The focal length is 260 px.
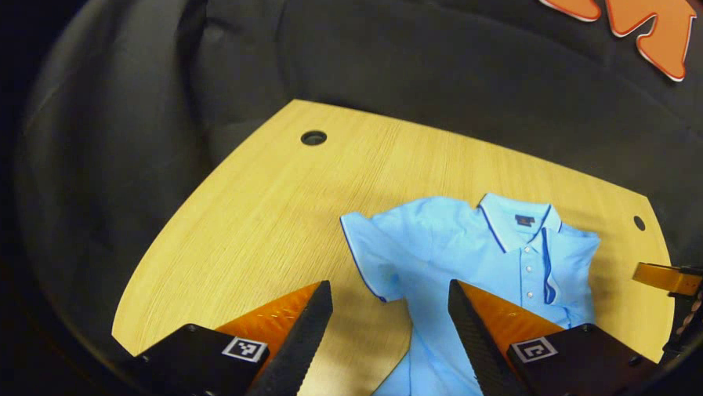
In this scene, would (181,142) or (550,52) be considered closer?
(550,52)

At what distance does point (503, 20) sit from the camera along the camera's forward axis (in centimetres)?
26.2

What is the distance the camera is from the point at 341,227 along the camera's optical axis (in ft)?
1.227

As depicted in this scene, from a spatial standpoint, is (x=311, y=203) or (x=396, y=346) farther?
(x=311, y=203)

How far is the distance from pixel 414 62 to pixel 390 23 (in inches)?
4.10

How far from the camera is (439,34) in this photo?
0.346 metres

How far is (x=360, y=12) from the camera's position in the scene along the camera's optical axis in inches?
14.46

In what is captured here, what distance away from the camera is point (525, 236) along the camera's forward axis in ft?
1.104

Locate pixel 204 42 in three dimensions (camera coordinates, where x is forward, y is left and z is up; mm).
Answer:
(469, 427, 456)

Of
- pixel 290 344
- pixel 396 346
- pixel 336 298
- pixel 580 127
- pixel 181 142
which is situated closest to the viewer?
pixel 290 344

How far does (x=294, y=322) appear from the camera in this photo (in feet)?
0.339

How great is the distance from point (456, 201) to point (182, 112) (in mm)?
731

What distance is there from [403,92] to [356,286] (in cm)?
44.8

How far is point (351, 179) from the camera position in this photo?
1.447 feet

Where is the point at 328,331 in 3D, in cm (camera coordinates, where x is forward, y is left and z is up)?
(26.8, 3.4, -18.5)

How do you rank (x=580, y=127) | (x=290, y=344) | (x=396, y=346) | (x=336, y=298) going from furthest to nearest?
(x=580, y=127)
(x=336, y=298)
(x=396, y=346)
(x=290, y=344)

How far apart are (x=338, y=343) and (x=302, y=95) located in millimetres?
638

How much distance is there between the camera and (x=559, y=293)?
0.249 metres

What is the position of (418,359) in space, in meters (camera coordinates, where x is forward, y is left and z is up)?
(0.234, -0.070, -0.222)

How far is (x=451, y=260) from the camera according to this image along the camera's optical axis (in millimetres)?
325

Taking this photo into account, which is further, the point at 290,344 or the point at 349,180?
the point at 349,180

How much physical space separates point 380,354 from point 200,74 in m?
0.803

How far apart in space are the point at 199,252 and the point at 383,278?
0.276 meters
